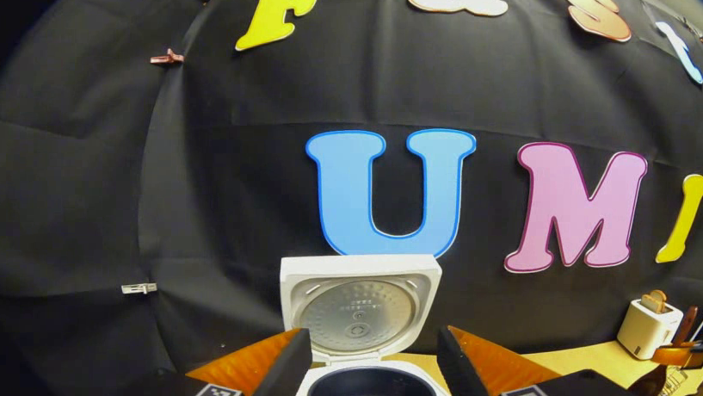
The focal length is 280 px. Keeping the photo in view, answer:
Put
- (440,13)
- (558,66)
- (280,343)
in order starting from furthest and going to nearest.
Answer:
(440,13)
(558,66)
(280,343)

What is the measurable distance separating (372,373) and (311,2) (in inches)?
38.56

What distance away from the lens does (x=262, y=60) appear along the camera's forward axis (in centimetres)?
58.2

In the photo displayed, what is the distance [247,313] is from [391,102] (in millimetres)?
729

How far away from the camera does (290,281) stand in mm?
337

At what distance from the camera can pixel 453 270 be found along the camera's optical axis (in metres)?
0.524

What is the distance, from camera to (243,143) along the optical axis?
60.9 centimetres

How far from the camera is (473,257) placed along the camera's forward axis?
509mm

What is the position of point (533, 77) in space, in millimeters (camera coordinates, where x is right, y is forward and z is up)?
(367, 423, 290)

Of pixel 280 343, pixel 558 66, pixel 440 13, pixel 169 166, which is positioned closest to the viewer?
pixel 280 343

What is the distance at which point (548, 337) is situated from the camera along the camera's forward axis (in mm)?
496

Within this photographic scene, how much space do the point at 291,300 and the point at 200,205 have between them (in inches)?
18.32

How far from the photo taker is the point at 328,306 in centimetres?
38.3

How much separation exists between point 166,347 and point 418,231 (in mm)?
766

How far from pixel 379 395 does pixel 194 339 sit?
1.793 feet

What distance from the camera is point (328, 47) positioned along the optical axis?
1.770 feet

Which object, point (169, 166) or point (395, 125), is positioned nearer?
point (395, 125)

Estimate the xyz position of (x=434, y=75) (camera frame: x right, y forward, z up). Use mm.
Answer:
(160, 485, 283)

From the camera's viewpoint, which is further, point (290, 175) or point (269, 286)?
point (269, 286)

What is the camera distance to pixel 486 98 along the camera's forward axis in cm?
45.9

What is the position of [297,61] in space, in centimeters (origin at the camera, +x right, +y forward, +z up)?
(-13.3, 55.9, 35.9)

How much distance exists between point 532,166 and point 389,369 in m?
0.515
